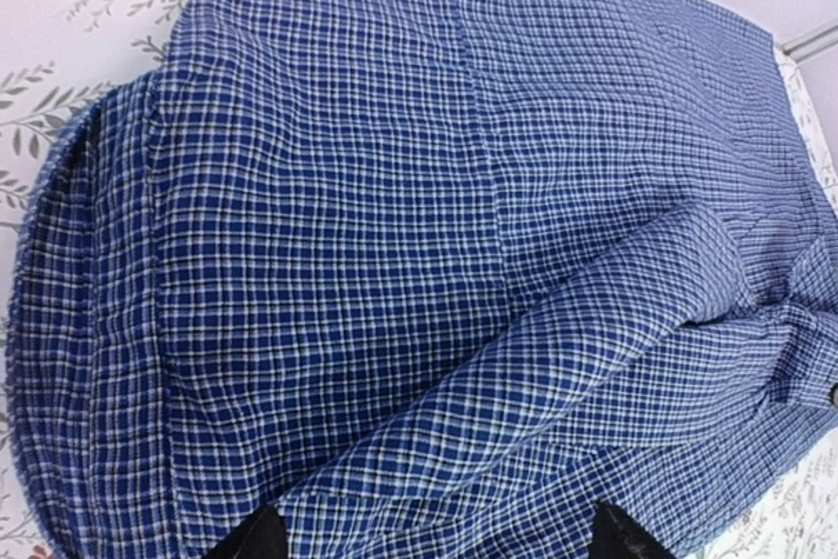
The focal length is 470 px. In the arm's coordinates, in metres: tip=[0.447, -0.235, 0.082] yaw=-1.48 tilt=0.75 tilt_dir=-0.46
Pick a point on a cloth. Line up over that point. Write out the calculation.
Cloth: at (436, 261)
Where the gripper would land: (367, 482)
Gap right in the image ≈ 0.035 m
Gap up in the image ≈ 0.079 m
Image right, in the arm's axes = (cos(yaw), sin(yaw)) = (cos(-1.48), sin(-1.48)) = (0.091, -0.996)
Image up, in the arm's axes = (-sin(yaw), cos(yaw)) = (0.996, 0.091)
Move = gap right · image right + gap up · image up = 0.035 · (0.091, -0.996) + 0.079 · (0.996, 0.091) = (0.082, -0.028) m
Goal = tip + move = (0.447, -0.235) + (0.082, -0.028) = (0.529, -0.263) m
Length of the move = √(0.082² + (-0.028)²) = 0.087 m
Lined up already (within 0.02 m)? 0.087 ≥ 0.02, so no
